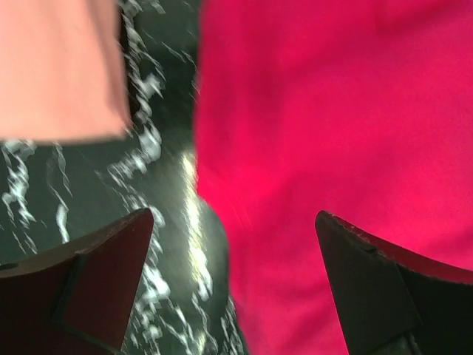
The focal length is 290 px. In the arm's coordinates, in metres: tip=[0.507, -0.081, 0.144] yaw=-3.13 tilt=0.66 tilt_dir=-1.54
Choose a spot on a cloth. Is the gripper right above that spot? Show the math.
Cloth: at (334, 107)
Going straight down, the gripper lands at: (237, 174)
Error right in the picture ≈ 0.084 m
Error up in the picture ≈ 0.061 m
Picture right, in the arm's axes = (cos(yaw), sin(yaw)) = (cos(-3.13), sin(-3.13)) = (-1.000, -0.012)
Picture up, in the arm's axes = (-sin(yaw), cos(yaw)) = (0.012, -1.000)
Move = error right * picture right + error up * picture up = 0.084 * (-1.000, -0.012) + 0.061 * (0.012, -1.000) = (-0.083, -0.062) m
New position = tip + move = (0.507, -0.081) + (-0.083, -0.062) = (0.424, -0.143) m
Length of the move = sqrt((-0.083)^2 + (-0.062)^2) = 0.104 m
Lined up (within 0.02 m)? 0.104 >= 0.02, so no
